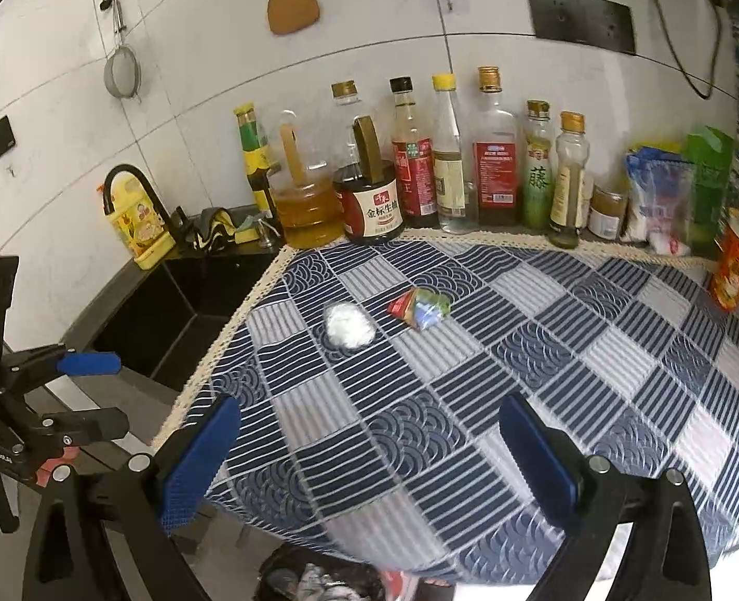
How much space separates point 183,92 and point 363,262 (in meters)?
0.564

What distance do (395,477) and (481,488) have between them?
0.073 meters

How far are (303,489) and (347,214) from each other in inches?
15.19

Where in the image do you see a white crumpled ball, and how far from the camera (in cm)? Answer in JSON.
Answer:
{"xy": [350, 326], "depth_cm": 32.6}

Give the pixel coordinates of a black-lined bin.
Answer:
(319, 599)

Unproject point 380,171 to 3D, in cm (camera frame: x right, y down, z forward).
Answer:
(1.7, -18.4, 43.1)

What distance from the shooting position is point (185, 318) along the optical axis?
76.4 cm

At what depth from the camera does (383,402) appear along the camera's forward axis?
29.8 centimetres

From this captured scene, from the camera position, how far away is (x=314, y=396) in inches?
12.50

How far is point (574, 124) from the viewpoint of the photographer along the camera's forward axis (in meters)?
0.298

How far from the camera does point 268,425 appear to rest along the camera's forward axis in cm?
30.0

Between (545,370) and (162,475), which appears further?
(545,370)

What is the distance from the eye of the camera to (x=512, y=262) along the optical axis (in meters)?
0.411

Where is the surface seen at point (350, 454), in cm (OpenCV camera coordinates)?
(-1.7, 13.8, 26.3)

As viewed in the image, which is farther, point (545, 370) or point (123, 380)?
point (123, 380)

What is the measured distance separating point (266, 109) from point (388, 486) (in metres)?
0.616

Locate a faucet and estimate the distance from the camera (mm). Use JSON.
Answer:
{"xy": [155, 201], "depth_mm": 587}

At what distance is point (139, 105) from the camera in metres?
0.532

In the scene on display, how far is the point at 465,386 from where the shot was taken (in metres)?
0.292

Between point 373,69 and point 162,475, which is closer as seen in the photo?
point 162,475
